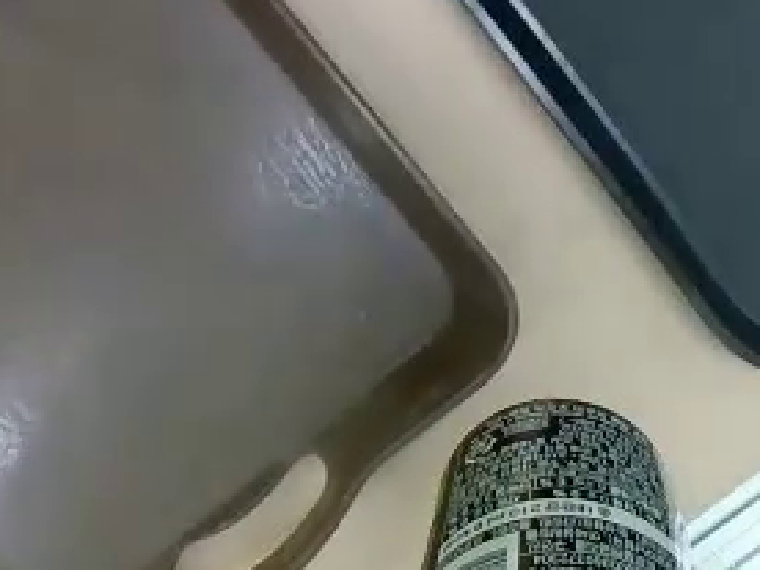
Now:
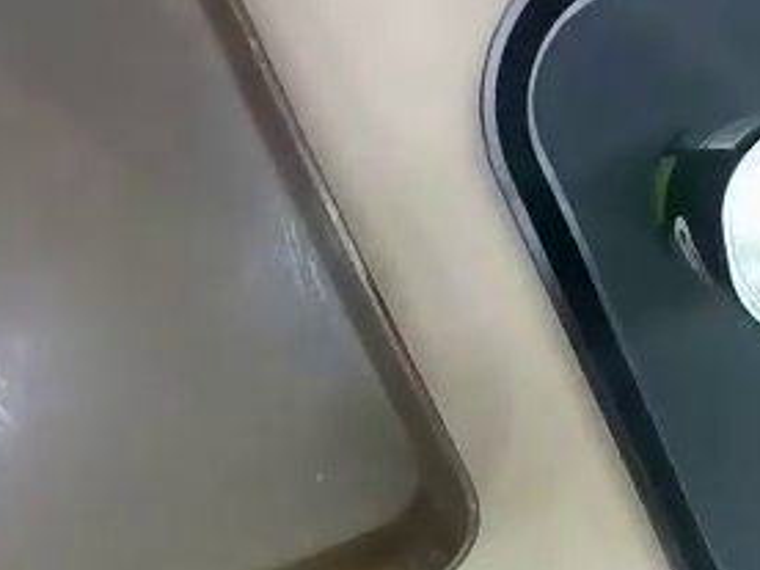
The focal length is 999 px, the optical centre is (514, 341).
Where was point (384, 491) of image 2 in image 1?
[423, 309]
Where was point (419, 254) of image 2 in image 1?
[405, 84]
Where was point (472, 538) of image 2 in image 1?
[514, 330]
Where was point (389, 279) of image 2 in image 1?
[383, 113]
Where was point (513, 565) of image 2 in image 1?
[556, 351]
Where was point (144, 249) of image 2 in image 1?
[152, 145]
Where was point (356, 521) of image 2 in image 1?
[404, 345]
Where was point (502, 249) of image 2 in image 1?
[477, 61]
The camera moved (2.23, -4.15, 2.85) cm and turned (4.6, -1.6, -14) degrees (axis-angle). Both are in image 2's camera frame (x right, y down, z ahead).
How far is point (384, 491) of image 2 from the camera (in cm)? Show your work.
Same point in image 1: (423, 309)
Lens distortion: small
With the camera's turn undone = (423, 309) rotated by (-4.6, 1.6, 14) degrees = (451, 371)
Disparity in y = 371 - 491 = -120 px
Pixels from centre = 371 - 341 = 30 px
Depth = (focal length · move down - pixels from centre · move ahead) / disparity = (999 · (-4.15) - 30 · 2.85) / (-120) = (-4145.85 - 85.5) / (-120) = -4231.35 / (-120) = 35.3 cm
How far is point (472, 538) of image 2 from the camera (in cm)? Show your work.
Same point in image 1: (514, 330)
Lens distortion: small
With the camera's turn undone = (514, 330) rotated by (-4.6, 1.6, 14) degrees = (535, 413)
Disparity in y = 413 - 538 = -125 px
Pixels from centre = 413 - 341 = 72 px
Depth = (focal length · move down - pixels from centre · move ahead) / disparity = (999 · (-4.15) - 72 · 2.85) / (-125) = (-4145.85 - 205.2) / (-125) = -4351.05 / (-125) = 34.8 cm
